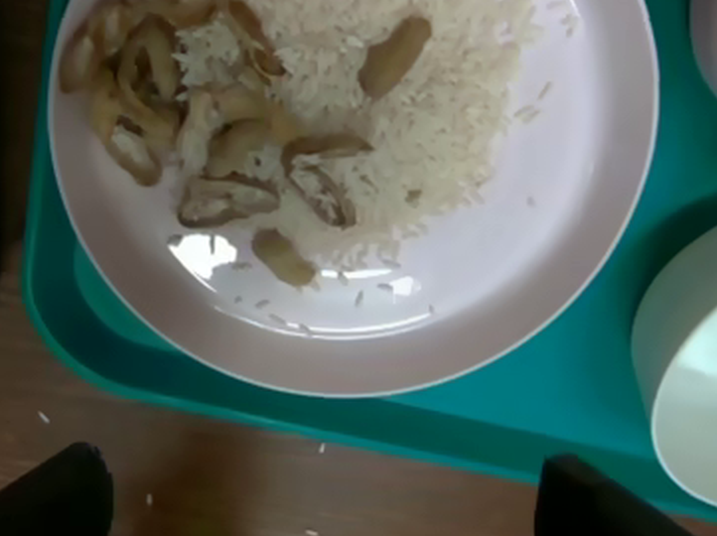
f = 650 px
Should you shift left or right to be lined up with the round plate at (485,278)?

right

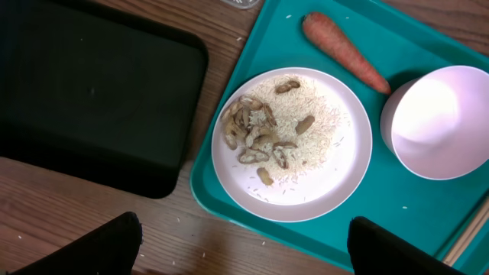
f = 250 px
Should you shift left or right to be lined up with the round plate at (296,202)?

right

